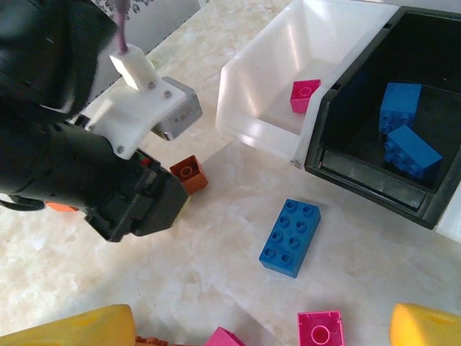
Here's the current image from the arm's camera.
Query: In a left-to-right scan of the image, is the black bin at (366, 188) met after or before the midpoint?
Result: After
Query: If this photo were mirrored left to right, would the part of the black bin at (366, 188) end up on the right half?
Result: No
